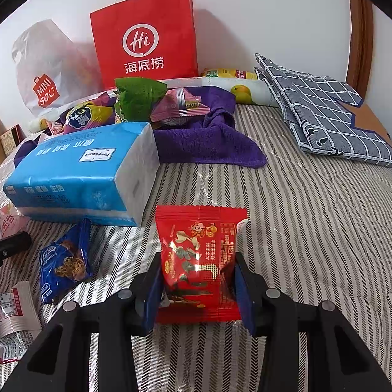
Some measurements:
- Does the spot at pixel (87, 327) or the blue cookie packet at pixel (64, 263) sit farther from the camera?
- The more distant is the blue cookie packet at pixel (64, 263).
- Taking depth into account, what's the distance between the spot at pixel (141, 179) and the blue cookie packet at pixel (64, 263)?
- Around 0.091 meters, point to point.
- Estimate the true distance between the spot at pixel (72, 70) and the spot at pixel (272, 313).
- Close to 0.559 meters.
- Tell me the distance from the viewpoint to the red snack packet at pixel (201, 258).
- About 0.093 meters.
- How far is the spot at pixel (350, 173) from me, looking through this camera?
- Close to 0.192 meters.
